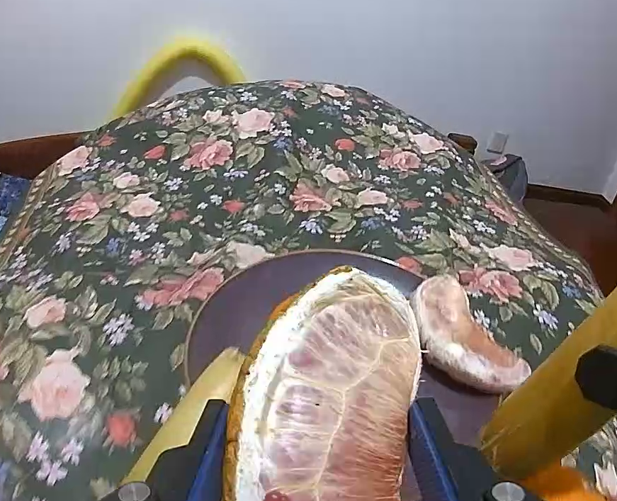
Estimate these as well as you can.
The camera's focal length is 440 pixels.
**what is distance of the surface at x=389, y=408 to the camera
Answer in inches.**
4.3 in.

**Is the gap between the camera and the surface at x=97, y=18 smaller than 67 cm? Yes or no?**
No.

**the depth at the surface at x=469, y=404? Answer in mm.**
241 mm.

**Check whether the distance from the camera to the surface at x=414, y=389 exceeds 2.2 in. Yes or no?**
Yes.

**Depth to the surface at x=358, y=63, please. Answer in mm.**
1428 mm.

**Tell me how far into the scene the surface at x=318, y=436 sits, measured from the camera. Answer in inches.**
3.9 in.

